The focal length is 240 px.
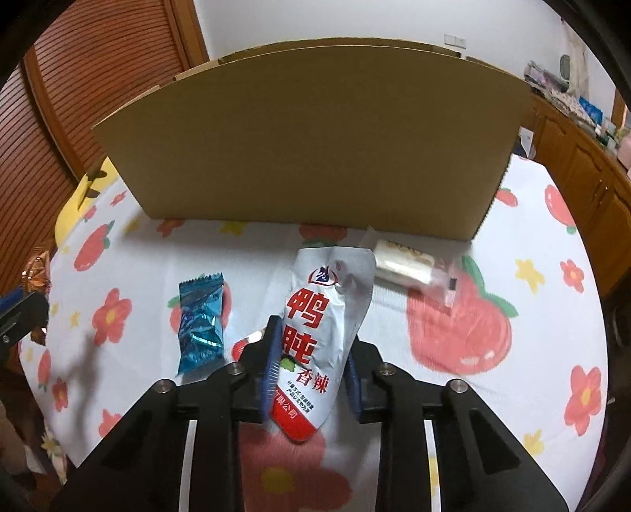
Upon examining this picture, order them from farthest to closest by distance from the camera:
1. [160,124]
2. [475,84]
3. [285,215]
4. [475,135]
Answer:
[285,215] → [160,124] → [475,135] → [475,84]

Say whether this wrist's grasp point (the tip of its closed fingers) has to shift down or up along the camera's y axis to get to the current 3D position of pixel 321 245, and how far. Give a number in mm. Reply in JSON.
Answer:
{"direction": "up", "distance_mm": 47}

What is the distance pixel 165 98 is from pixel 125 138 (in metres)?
0.062

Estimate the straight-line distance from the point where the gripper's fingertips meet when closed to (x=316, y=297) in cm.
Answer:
3.4

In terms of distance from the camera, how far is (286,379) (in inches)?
3.92

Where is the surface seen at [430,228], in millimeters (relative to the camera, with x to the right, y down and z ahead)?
(84, -23, 152)

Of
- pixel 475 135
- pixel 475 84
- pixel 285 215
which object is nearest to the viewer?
pixel 475 84

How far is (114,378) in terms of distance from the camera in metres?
0.119

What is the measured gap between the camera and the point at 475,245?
5.88 inches

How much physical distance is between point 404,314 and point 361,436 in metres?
0.071

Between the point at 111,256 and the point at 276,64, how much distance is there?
0.242 m

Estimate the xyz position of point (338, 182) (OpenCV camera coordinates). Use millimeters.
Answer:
(18, -47, 140)

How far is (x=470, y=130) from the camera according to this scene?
0.088 m

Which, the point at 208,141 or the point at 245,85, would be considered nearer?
the point at 245,85

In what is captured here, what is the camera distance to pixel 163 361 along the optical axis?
5.01 inches

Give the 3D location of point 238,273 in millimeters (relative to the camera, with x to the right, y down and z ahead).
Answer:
(-49, 9, 162)

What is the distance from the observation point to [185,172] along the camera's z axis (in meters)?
0.154

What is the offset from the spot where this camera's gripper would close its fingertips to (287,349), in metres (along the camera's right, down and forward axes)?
(-0.011, 0.003, -0.025)

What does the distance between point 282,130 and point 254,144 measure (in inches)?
0.81

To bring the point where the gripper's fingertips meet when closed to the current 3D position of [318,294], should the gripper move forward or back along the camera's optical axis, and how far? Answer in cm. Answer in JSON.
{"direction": "back", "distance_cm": 2.7}

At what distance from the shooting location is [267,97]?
9.9 cm

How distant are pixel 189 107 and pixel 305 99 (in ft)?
0.224

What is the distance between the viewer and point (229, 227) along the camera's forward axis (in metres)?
0.190

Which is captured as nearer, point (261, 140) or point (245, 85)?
point (245, 85)

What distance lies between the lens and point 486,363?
0.102 m

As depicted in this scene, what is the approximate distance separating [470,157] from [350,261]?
0.090m
